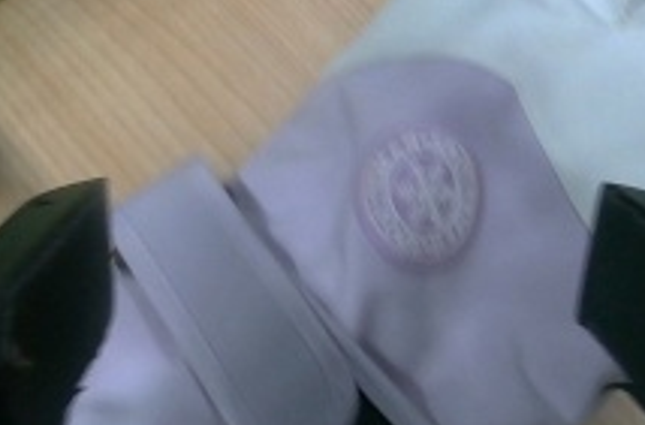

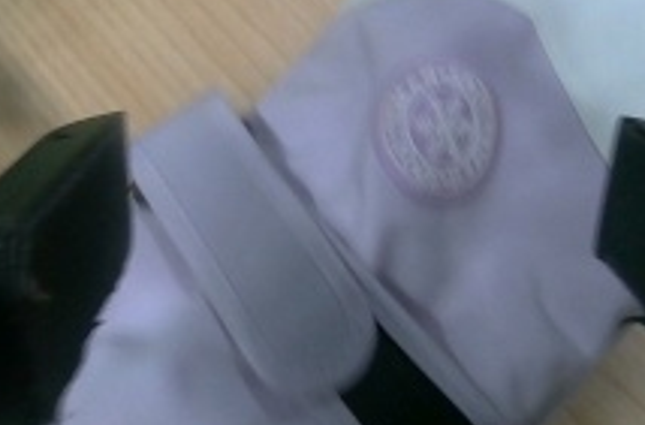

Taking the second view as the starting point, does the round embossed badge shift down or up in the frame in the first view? down
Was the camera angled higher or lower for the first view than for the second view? higher
